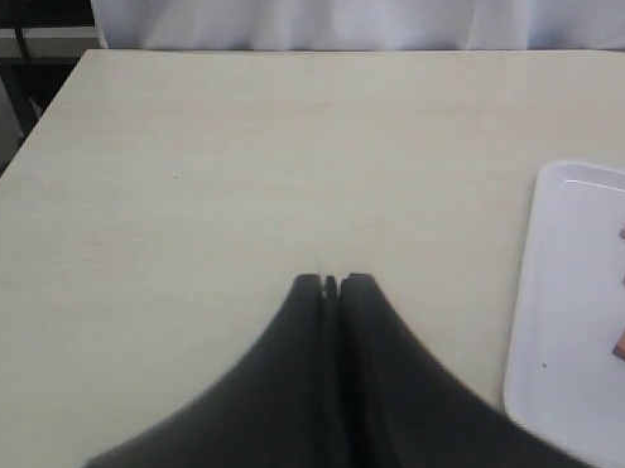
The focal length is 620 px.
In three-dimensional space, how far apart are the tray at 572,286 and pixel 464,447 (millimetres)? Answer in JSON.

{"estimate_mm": 339}

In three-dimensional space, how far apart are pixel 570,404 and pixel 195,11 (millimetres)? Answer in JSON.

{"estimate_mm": 514}

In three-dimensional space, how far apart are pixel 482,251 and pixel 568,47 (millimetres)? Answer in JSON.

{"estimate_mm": 355}

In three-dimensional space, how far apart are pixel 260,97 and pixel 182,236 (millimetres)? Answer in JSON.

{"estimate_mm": 201}

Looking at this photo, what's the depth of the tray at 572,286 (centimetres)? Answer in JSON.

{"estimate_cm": 37}

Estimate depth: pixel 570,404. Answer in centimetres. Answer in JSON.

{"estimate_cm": 31}

